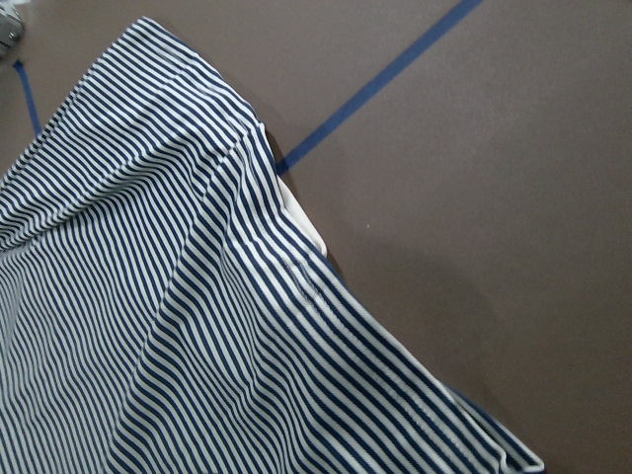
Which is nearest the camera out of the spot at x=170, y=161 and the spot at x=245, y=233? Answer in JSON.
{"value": "spot at x=245, y=233"}
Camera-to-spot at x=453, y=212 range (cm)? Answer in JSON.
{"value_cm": 23.9}
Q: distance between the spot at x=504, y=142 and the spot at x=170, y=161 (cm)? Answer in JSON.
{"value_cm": 22.4}
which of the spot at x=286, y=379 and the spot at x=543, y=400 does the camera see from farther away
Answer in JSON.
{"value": "spot at x=286, y=379"}
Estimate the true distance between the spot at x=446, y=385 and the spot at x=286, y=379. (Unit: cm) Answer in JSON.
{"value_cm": 8.0}
